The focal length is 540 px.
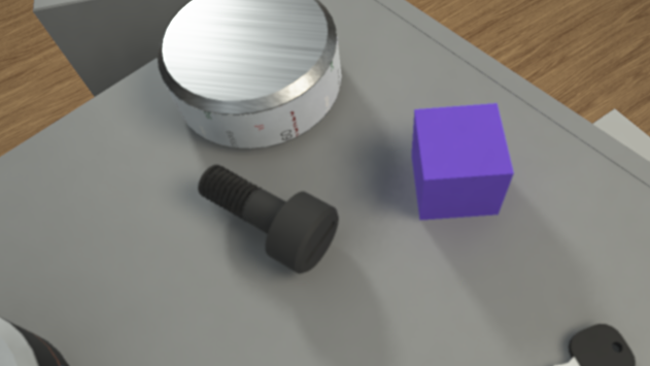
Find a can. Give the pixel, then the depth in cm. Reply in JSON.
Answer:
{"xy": [251, 64], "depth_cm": 24.5}

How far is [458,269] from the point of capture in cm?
22.2

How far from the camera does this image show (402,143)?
0.26m

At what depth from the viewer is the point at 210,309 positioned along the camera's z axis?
8.86 inches

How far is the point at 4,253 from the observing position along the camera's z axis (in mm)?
249

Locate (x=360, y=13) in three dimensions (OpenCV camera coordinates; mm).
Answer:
(20, -95, 305)

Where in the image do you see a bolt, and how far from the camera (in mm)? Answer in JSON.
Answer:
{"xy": [286, 224], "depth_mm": 208}

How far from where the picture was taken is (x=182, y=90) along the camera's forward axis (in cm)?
24.3

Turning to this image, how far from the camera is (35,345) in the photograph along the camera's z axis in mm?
198

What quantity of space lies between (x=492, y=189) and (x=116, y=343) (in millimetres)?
163

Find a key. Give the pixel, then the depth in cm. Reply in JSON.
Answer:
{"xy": [584, 362], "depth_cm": 19.5}

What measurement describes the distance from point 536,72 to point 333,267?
1.53 meters

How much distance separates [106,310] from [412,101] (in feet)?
0.55

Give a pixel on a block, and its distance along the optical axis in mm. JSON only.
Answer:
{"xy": [459, 161], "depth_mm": 209}

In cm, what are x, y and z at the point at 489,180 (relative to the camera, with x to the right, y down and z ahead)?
(6.5, -0.1, 20.8)

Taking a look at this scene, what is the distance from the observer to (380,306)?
0.715 feet

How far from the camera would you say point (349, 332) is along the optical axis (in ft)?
0.70
